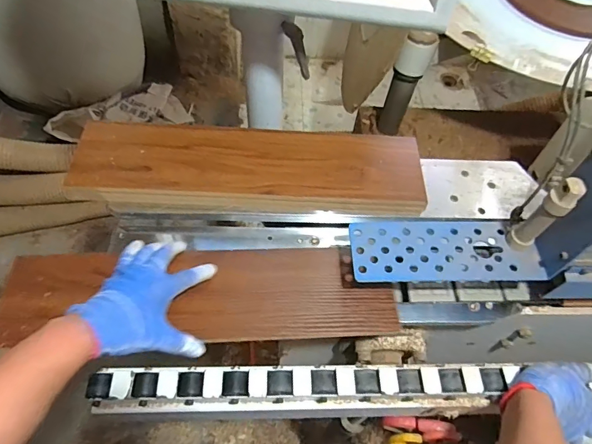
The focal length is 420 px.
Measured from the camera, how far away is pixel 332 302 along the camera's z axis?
1.722 feet

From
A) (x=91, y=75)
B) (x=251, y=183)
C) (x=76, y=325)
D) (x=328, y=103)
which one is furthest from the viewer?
(x=328, y=103)

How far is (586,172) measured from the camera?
433mm

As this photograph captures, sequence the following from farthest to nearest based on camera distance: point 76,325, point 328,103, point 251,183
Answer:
point 328,103 > point 251,183 > point 76,325

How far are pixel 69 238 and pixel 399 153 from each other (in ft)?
4.845

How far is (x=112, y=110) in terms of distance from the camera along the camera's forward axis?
167.9cm

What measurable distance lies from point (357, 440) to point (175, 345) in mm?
1051

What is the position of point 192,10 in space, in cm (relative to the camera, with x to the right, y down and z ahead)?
(-44.9, -91.4, 183.8)

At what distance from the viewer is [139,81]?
1.957 m

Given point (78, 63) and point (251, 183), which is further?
point (78, 63)

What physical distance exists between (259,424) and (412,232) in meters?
1.021

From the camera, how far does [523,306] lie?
55.7 centimetres

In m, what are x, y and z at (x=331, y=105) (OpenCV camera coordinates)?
(0.180, -0.593, 2.162)

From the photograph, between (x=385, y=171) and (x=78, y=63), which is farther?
(x=78, y=63)

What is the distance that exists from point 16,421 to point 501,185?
63.8 cm

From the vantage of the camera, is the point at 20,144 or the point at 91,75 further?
the point at 91,75

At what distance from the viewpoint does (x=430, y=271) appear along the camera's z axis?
497mm

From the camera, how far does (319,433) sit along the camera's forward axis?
1.271 m

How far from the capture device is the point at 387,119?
1.103 m

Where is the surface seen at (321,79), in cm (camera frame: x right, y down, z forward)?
(13.0, -72.9, 217.6)

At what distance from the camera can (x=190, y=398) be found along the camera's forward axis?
47.3 cm

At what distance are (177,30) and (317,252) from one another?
1722mm

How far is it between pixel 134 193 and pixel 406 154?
37.1 centimetres
